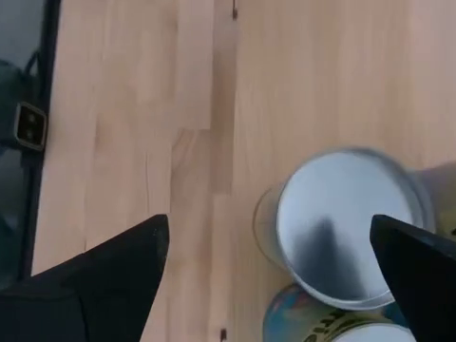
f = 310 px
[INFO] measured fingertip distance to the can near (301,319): 7.3 cm
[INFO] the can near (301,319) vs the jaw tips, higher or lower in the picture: lower
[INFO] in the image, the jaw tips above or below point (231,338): above
